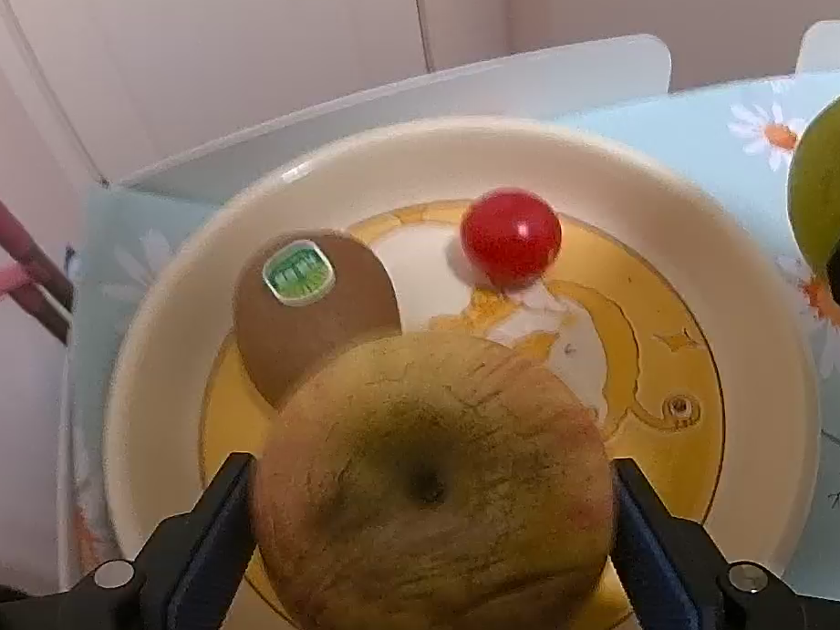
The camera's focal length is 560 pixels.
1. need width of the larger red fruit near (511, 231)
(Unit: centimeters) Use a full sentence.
To grasp the larger red fruit near (511, 231), the gripper must open about 3.1cm.
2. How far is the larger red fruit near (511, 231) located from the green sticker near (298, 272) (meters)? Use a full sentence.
The Euclidean distance from the larger red fruit near (511, 231) to the green sticker near (298, 272) measures 0.066m.
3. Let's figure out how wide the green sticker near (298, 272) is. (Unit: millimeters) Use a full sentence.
Edge to edge, the green sticker near (298, 272) spans 18mm.
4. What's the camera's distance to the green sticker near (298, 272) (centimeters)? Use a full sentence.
Relative to the camera, the green sticker near (298, 272) sits at a depth of 15.0cm.
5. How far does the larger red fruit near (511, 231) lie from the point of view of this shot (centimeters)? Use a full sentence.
The estimated depth of the larger red fruit near (511, 231) from the camera is 17.1cm.
